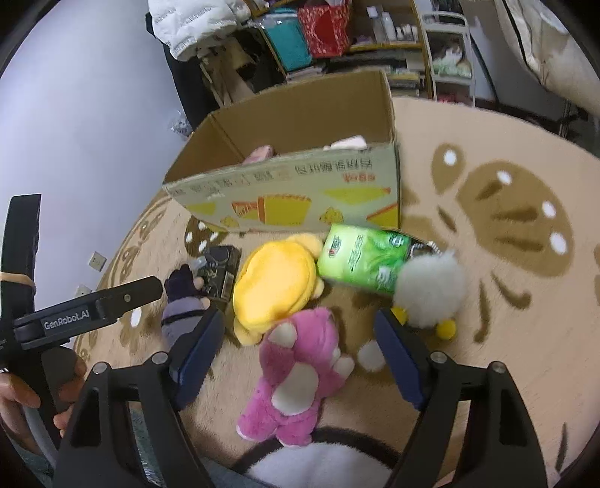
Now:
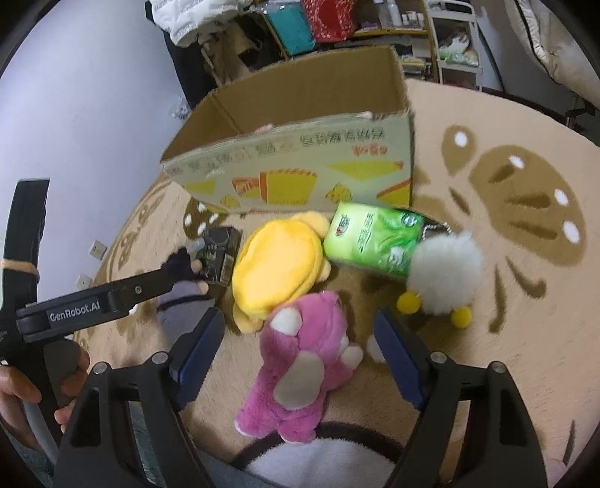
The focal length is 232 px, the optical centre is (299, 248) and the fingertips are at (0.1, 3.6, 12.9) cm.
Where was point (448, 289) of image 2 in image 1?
[433, 305]
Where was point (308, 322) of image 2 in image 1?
[302, 336]
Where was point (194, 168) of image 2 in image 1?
[196, 190]
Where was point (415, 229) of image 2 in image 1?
[402, 249]
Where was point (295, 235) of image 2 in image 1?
[291, 256]
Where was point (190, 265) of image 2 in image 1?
[193, 281]
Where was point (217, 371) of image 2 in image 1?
[218, 381]
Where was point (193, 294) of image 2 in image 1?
[196, 309]
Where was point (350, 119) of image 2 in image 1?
[340, 152]
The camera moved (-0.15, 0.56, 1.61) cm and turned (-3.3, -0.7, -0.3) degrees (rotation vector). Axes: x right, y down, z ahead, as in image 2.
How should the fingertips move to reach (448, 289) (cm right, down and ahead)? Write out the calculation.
Same point in image 1: (433, 305)
Lens distortion: too large to triangulate
Estimated depth ≈ 12.5 cm
Right of the camera ≈ 9.6 cm
Down from the camera ≈ 2.6 cm
From the fingertips = (right, down, depth) - fingertips = (9.6, 2.6, 12.5) - (0.1, 3.6, 12.9) = (9.5, -1.0, -0.4) cm
If I closed now, would that point be between the fingertips? no
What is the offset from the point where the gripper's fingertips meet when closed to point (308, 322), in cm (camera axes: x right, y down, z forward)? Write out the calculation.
Same point in image 1: (302, 336)
Lens distortion: small
Corrected for the turn = (302, 336) rotated by (3.3, 0.7, 0.3) degrees = (304, 321)
Disparity in x = 304 - 308 = -4 px, too small to triangulate
Estimated depth ≈ 14.0 cm
Right of the camera = (x - centre x) · depth / focal length = (308 - 299) · 14.0 / 232 = 0.5 cm
Down from the camera = (y - centre y) · depth / focal length = (322 - 248) · 14.0 / 232 = 4.5 cm
From the fingertips = (right, down, depth) - fingertips = (0.5, 4.5, 14.0) - (0.1, 3.6, 12.9) = (0.4, 0.9, 1.1) cm
If I closed now, would that point be between the fingertips? maybe
